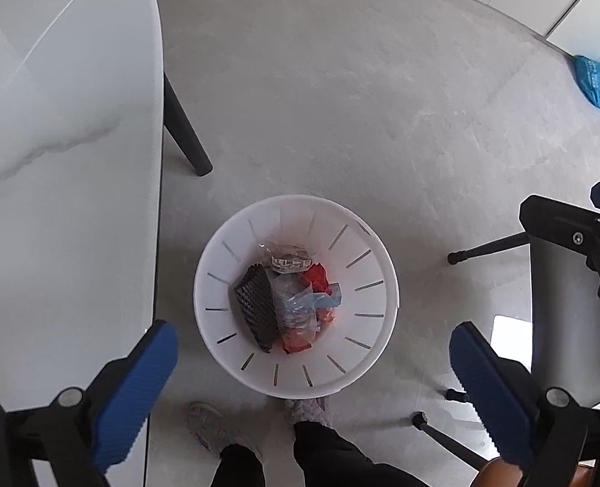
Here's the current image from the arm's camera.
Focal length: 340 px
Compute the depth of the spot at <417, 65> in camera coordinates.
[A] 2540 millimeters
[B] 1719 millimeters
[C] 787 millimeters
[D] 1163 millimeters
D
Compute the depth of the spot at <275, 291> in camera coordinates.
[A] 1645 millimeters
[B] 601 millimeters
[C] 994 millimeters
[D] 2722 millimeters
B
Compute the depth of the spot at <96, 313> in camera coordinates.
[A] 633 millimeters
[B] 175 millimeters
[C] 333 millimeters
B
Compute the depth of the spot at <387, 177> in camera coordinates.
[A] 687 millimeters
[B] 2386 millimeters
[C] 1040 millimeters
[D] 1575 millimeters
C
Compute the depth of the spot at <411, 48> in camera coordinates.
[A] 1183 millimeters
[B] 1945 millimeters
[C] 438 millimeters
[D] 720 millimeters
A
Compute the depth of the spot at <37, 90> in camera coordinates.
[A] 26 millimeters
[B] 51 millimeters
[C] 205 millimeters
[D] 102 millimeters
C
